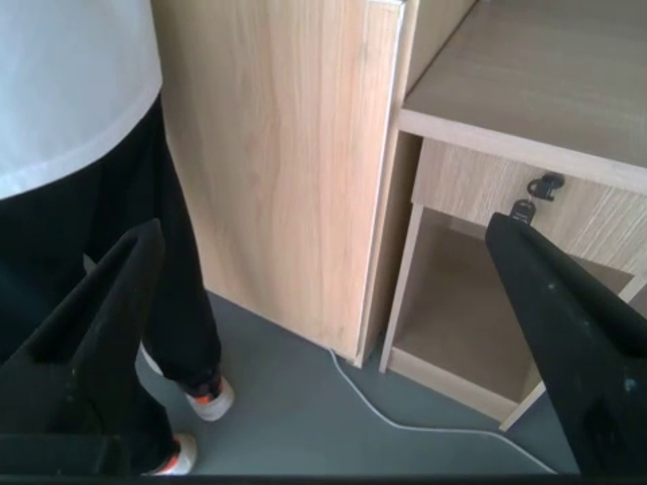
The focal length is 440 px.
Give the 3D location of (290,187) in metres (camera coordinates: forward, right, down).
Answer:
(0.658, -0.049, -0.080)

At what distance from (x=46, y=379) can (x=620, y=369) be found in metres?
0.10

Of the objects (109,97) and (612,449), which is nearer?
(612,449)

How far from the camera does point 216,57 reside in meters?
0.55

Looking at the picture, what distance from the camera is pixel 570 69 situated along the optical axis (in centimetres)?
55.0

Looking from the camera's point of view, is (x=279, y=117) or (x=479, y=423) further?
(x=479, y=423)

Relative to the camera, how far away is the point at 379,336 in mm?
981

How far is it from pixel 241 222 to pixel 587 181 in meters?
0.50

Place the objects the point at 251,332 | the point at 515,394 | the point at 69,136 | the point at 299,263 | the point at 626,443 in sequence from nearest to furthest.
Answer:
the point at 626,443 < the point at 69,136 < the point at 299,263 < the point at 515,394 < the point at 251,332

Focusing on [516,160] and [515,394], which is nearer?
[516,160]

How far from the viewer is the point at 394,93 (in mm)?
497

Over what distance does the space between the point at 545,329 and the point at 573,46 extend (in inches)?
23.71

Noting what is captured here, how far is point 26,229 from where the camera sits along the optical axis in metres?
0.38

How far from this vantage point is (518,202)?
515mm

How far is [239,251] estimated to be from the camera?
2.729ft

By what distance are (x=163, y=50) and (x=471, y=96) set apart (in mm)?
391

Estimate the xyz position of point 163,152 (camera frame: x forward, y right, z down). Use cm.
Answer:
(54.4, -20.0, -11.2)

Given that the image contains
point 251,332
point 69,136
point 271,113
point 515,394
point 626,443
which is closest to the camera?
point 626,443

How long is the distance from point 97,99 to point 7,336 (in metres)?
0.28

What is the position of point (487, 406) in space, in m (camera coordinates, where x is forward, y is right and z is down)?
(0.930, 0.329, 0.332)

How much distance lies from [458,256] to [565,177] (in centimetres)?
58.4

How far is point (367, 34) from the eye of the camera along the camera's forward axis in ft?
1.50

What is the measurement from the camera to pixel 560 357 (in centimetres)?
10.1
